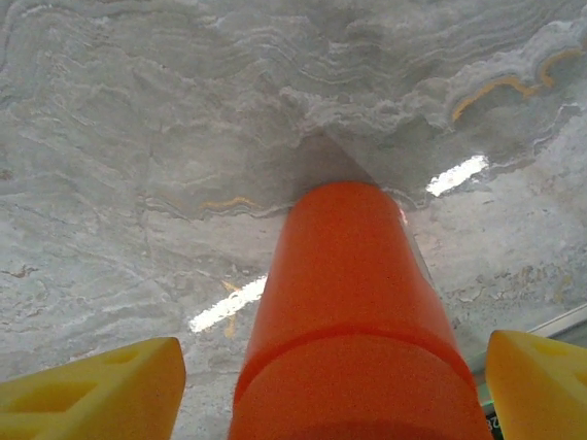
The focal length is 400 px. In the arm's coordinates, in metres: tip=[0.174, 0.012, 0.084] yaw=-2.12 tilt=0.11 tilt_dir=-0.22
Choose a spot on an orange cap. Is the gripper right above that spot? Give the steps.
Orange cap: at (342, 278)
Going straight down, the gripper lands at: (340, 226)
Error right in the image ≈ 0.002 m
Error up in the image ≈ 0.016 m (as if seen from straight overhead; perspective puts the point's pixel below the landing spot)
Image right, in the arm's axes = (cos(yaw), sin(yaw)) = (cos(-2.12), sin(-2.12)) = (-0.522, -0.853)
Image up, in the arm's axes = (-sin(yaw), cos(yaw)) = (0.853, -0.522)
Move = error right × image right + error up × image up = 0.002 × (-0.522, -0.853) + 0.016 × (0.853, -0.522) = (0.013, -0.010) m
Goal = tip + move = (0.174, 0.012) + (0.013, -0.010) = (0.187, 0.002) m
Length of the move = √(0.013² + (-0.010)²) = 0.016 m
Lined up (within 0.02 m)? 0.016 < 0.02, so yes
